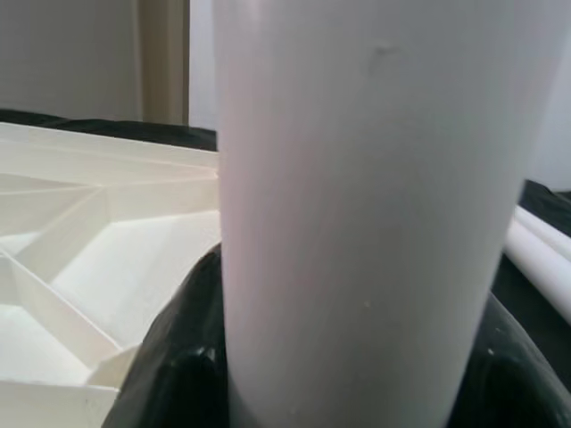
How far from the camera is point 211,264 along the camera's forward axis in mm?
73

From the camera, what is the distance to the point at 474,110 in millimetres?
46

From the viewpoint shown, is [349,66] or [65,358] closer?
[349,66]

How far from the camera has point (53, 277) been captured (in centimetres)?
22.8

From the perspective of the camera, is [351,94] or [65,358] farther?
[65,358]

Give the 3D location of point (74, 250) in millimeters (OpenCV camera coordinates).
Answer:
(-147, 28, 251)

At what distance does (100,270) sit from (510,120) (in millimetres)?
252

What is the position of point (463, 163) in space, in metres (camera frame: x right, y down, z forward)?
(0.024, -0.006, 0.048)

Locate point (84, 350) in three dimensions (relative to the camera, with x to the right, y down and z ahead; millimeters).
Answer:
(-99, 70, 178)

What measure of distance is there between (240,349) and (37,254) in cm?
23.5

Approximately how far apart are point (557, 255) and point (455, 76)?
13.03 inches

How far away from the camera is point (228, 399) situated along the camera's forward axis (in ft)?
0.195

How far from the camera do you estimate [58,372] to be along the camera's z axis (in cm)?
16.7

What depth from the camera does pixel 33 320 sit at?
194mm

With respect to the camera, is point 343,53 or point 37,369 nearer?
point 343,53

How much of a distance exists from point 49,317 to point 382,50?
218 mm

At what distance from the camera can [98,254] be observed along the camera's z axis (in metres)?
0.255

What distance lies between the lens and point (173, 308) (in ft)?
0.214

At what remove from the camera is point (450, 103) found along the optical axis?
0.146 feet

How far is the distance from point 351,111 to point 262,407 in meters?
0.046
